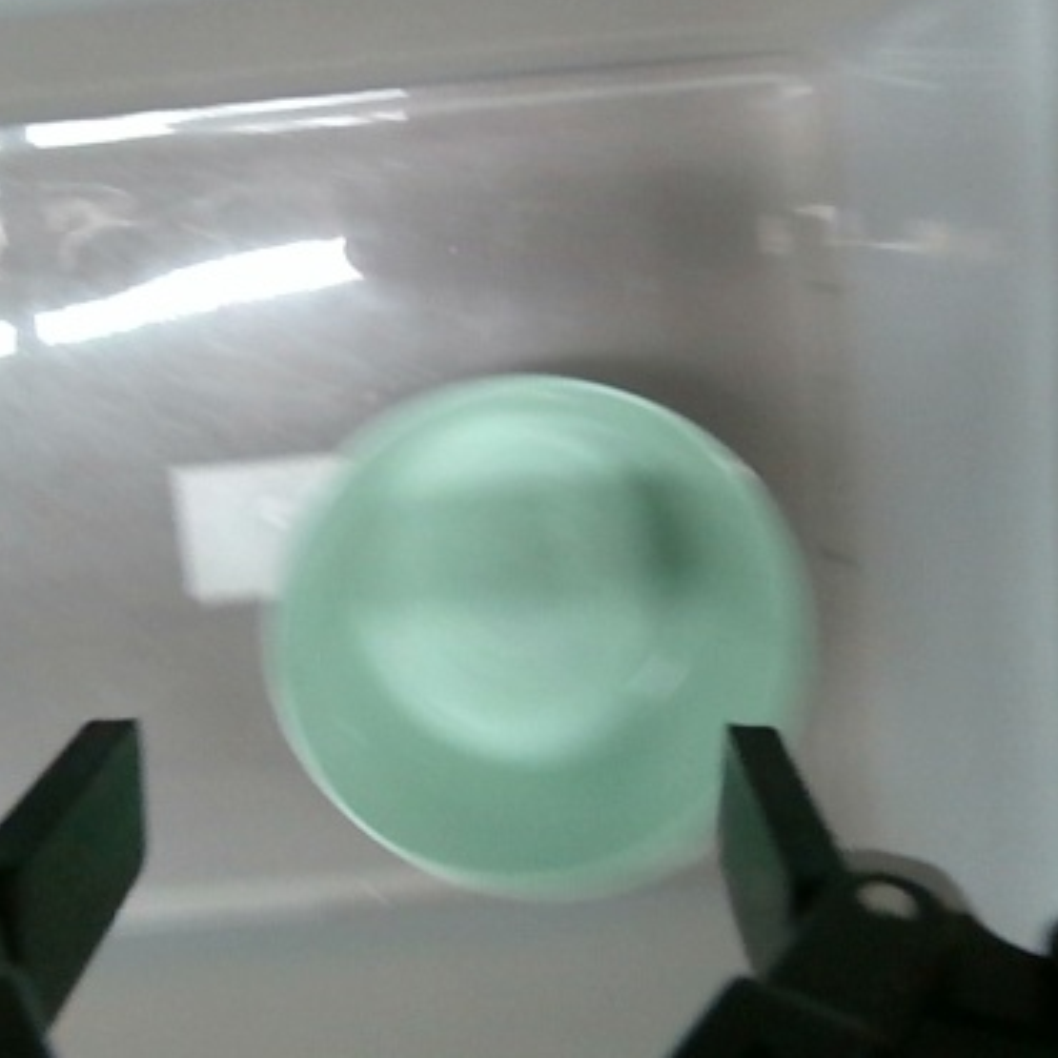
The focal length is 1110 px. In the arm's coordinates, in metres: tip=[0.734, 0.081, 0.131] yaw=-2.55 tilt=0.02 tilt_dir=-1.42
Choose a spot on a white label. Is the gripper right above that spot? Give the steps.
White label: at (224, 533)
Going straight down, the gripper lands at: (459, 581)
Gap right in the picture ~ -0.062 m
Gap up in the picture ~ 0.015 m
Picture right, in the arm's axes = (cos(yaw), sin(yaw)) = (cos(-2.55), sin(-2.55)) = (-0.830, -0.558)
Picture up, in the arm's axes = (-sin(yaw), cos(yaw)) = (0.558, -0.830)
Move = gap right * picture right + gap up * picture up = -0.062 * (-0.830, -0.558) + 0.015 * (0.558, -0.830) = (0.060, 0.022) m
Target = tip + move = (0.734, 0.081) + (0.060, 0.022) = (0.794, 0.103) m
Length of the move = sqrt(0.060**2 + 0.022**2) = 0.064 m
Lined up (within 0.02 m)? 0.064 >= 0.02, so no
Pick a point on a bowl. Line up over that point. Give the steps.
Bowl: at (541, 630)
Going straight down, the gripper lands at: (459, 581)
Gap right in the picture ~ 0.022 m
Gap up in the picture ~ -0.014 m
Picture right, in the arm's axes = (cos(yaw), sin(yaw)) = (cos(-2.55), sin(-2.55)) = (-0.830, -0.558)
Picture up, in the arm's axes = (-sin(yaw), cos(yaw)) = (0.558, -0.830)
Move = gap right * picture right + gap up * picture up = 0.022 * (-0.830, -0.558) + (-0.014) * (0.558, -0.830) = (-0.026, -0.001) m
Target = tip + move = (0.734, 0.081) + (-0.026, -0.001) = (0.708, 0.080) m
Length of the move = sqrt((-0.026)**2 + (-0.001)**2) = 0.026 m
Lined up already (within 0.02 m)? 0.026 >= 0.02, so no
